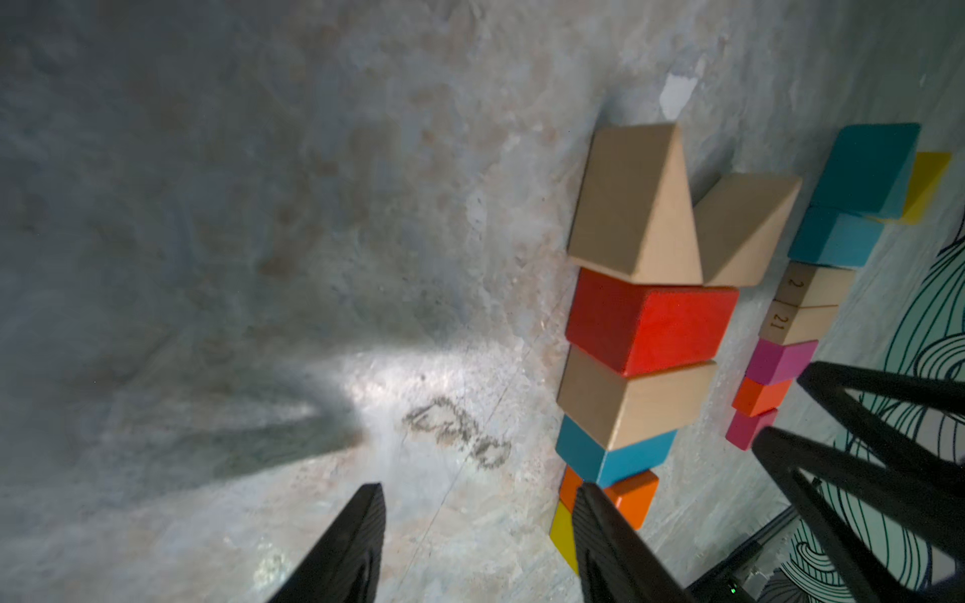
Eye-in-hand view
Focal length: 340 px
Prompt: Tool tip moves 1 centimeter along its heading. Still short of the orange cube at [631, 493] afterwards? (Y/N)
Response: Y

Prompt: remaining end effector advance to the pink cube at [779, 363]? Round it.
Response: The pink cube at [779, 363]: 0.12 meters.

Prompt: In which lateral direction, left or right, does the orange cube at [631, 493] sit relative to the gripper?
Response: Right for the orange cube at [631, 493].

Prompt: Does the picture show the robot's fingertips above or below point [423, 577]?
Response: In the picture, the robot's fingertips are above point [423, 577].

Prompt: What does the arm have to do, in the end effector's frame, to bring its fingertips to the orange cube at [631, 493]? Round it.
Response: Go 0.07 meters to the right, 0.05 meters down and 0.03 meters forward.

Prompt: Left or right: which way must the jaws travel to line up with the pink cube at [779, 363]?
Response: My answer: right.

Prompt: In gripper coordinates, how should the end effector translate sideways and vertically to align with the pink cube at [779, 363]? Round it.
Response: In the gripper frame, pointing the fingers straight at the pink cube at [779, 363] calls for a shift of 0.20 meters to the right and 0.04 meters down.

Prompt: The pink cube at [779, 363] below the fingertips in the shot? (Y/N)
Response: N.

